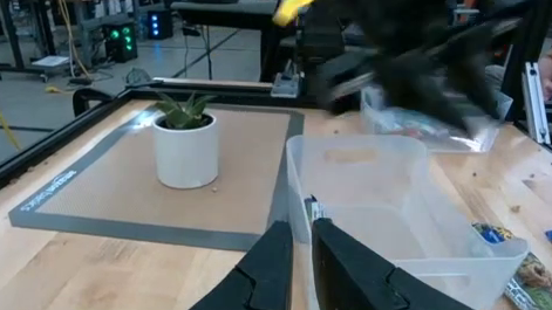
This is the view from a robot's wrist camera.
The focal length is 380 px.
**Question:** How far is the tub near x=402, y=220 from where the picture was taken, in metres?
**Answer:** Roughly 0.405 m.

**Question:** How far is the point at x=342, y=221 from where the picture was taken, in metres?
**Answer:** Roughly 0.397 m.

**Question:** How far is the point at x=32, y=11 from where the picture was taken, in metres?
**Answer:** Roughly 3.559 m.

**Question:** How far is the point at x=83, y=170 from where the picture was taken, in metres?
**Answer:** Roughly 0.479 m.

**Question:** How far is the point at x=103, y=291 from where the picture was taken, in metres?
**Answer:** Roughly 0.296 m.

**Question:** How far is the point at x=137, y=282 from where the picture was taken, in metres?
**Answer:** Roughly 0.307 m.

